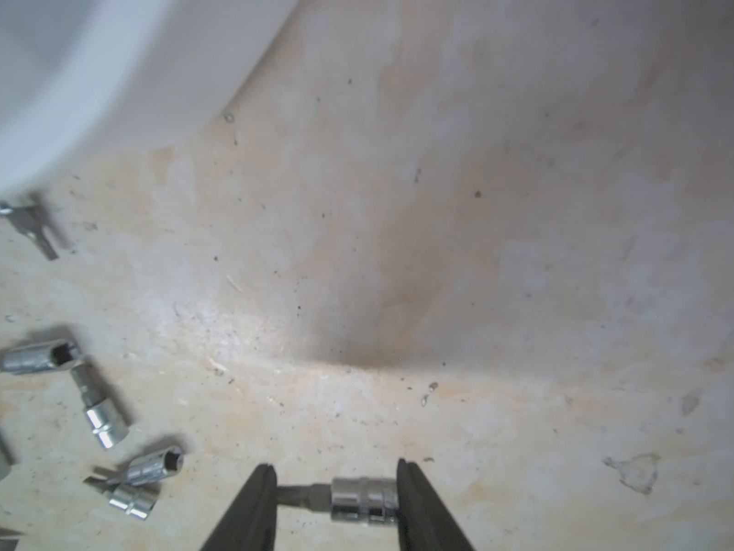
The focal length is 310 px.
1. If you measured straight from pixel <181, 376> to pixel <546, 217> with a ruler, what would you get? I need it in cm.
approx. 14.4 centimetres
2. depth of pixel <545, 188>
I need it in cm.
approx. 10.4 centimetres
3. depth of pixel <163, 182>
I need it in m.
approx. 0.095 metres
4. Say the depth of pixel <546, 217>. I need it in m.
approx. 0.107 metres
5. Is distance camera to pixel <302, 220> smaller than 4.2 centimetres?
no
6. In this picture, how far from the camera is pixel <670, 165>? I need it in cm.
approx. 10.4 centimetres
